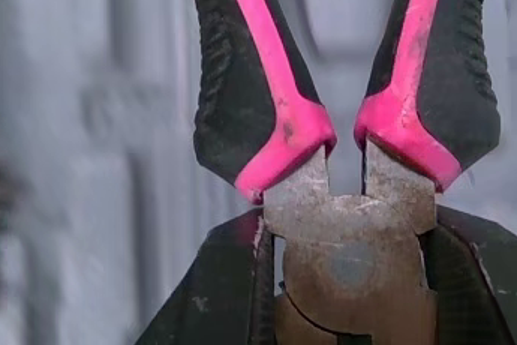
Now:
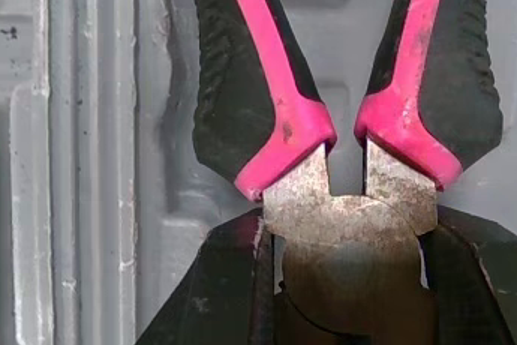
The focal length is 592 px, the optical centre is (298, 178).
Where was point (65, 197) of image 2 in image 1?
[195, 209]
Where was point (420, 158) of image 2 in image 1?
moved
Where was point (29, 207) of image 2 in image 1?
[167, 220]
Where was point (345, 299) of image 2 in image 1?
moved
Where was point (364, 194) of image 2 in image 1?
moved
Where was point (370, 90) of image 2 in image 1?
on the gripper
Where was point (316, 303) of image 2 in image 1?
moved
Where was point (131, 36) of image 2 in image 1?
hidden
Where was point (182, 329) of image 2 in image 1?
on the gripper
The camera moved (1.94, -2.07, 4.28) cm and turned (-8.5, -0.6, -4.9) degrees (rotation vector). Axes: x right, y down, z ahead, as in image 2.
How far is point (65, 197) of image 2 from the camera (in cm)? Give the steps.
Same point in image 1: (195, 209)
Lens distortion: small
Corrected for the turn = (195, 209) rotated by (8.5, 0.6, 4.9) degrees = (202, 112)
Disparity in x = 202 - 65 = 137 px
Pixels from centre = 202 - 298 = -96 px
Depth = (focal length * move right - pixels from centre * move ahead) / disparity = (592 * 1.94 - (-96) * 4.28) / 137 = (1148.48 - (-410.88)) / 137 = 1559.36 / 137 = 11.4 cm
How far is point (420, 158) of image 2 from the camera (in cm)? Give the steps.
Same point in image 1: it moved, so can't triangulate
Estimated depth ~ 8.8 cm
